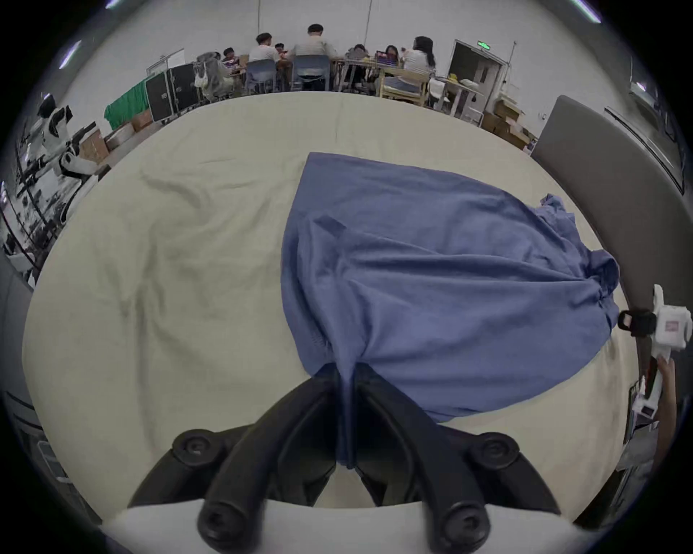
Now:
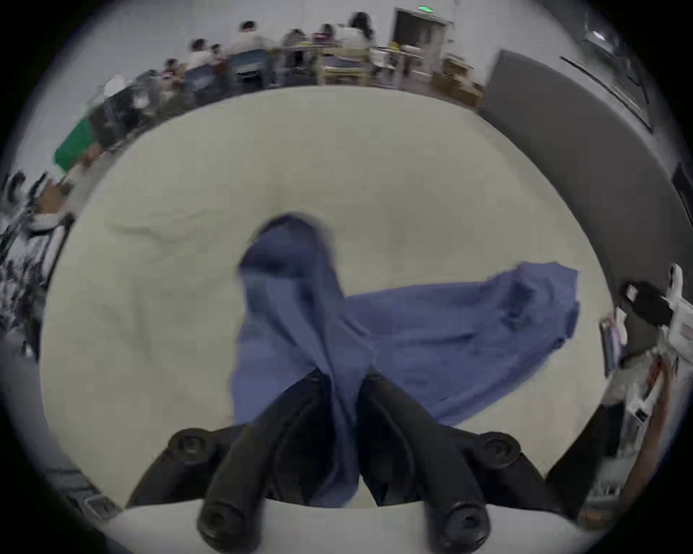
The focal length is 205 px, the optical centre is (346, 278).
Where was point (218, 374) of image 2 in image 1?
[247, 416]
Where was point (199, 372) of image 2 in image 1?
[214, 403]
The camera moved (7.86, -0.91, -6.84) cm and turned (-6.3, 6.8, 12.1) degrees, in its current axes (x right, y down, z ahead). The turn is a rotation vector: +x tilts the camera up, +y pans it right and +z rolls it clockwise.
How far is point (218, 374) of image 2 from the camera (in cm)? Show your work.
In image 1: (247, 416)
Lens distortion: too large to triangulate
Depth ≈ 17.9 cm
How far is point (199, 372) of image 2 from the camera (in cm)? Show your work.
In image 1: (214, 403)
Lens distortion: too large to triangulate
Depth ≈ 17.6 cm
